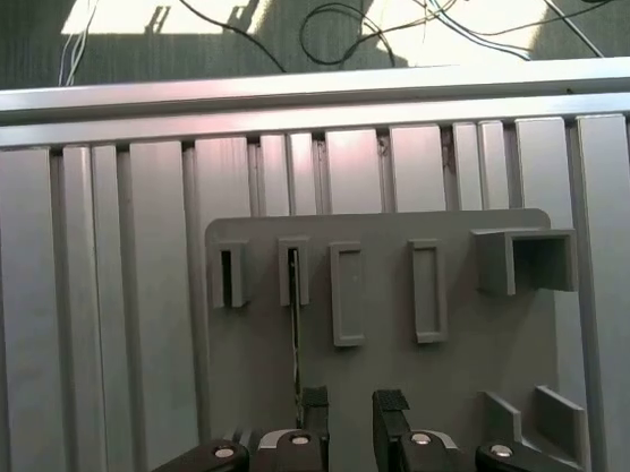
Along the viewing direction, how far away is the holder at <460, 393>, in inches? Reply in plain English.
Answer: From the viewpoint of this photo, the holder at <460, 393> is 10.4 in away.
Along the viewing direction, how far away is the spot at pixel <104, 187>, in inches? Reply in plain English.
Answer: From the viewpoint of this photo, the spot at pixel <104, 187> is 10.8 in away.
Along the viewing direction, how far away is the spot at pixel <475, 197>, in inches? Reply in plain English.
Answer: From the viewpoint of this photo, the spot at pixel <475, 197> is 10.8 in away.
Along the viewing direction, how far away is the spot at pixel <270, 349>, in inches? Reply in plain English.
Answer: From the viewpoint of this photo, the spot at pixel <270, 349> is 10.4 in away.
Along the viewing direction, how far away is the spot at pixel <417, 136>, in inches? Reply in plain English.
Answer: From the viewpoint of this photo, the spot at pixel <417, 136> is 10.9 in away.
Along the viewing direction, how far away is the spot at pixel <577, 323>, in inches? Reply in plain English.
Answer: From the viewpoint of this photo, the spot at pixel <577, 323> is 10.7 in away.
How far from the camera would you say the spot at pixel <124, 289> is, in inches? Reply in plain English.
Answer: The z-distance from the camera to the spot at pixel <124, 289> is 10.7 in.
Let me know the depth of the spot at pixel <576, 262>. (Unit: inches) Reply in plain English.
Answer: From the viewpoint of this photo, the spot at pixel <576, 262> is 9.0 in away.
